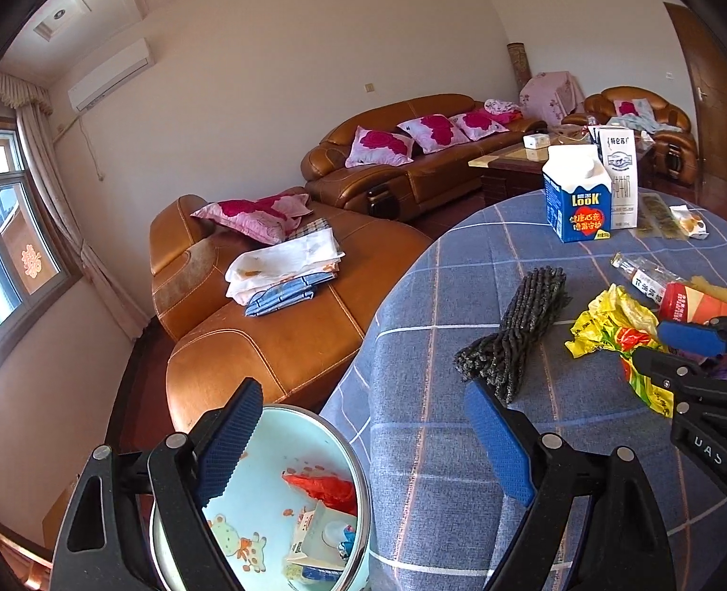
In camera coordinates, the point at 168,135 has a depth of 174.4 cm.
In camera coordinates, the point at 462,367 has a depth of 18.3 cm.
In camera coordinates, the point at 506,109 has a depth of 216.2 cm.
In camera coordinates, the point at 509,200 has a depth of 39.5 cm.
